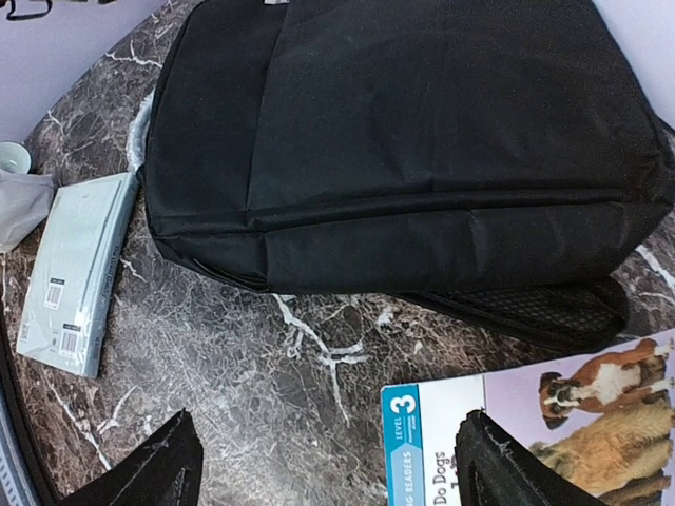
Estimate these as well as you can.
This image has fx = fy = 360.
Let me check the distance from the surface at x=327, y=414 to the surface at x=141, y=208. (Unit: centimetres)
27.2

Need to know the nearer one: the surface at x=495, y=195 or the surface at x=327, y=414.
surface at x=495, y=195

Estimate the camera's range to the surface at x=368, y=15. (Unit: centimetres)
26.1

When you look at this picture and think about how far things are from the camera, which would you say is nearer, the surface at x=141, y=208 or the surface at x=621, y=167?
surface at x=621, y=167

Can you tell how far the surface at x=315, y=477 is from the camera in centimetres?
21.4

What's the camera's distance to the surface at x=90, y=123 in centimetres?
44.7

